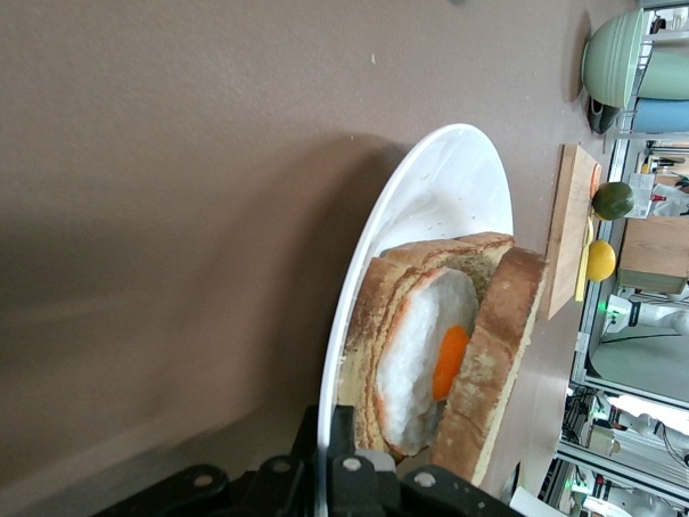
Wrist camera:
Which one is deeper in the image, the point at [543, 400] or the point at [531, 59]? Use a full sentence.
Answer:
Of the two, the point at [531, 59] and the point at [543, 400], the farther is the point at [543, 400].
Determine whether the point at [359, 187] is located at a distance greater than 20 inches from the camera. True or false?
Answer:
false
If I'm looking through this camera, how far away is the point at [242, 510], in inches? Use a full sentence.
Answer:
The camera sees the point at [242, 510] at a depth of 3.6 inches.
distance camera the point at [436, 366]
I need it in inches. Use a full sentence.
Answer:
The camera is separated from the point at [436, 366] by 7.4 inches.
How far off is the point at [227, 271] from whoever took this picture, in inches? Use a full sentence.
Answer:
Measured from the camera, the point at [227, 271] is 5.4 inches away.
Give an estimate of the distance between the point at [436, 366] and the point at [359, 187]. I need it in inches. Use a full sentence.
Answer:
From the point at [436, 366] to the point at [359, 187] it is 3.3 inches.
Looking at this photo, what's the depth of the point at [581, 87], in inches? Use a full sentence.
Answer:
The distance from the camera to the point at [581, 87] is 23.6 inches.
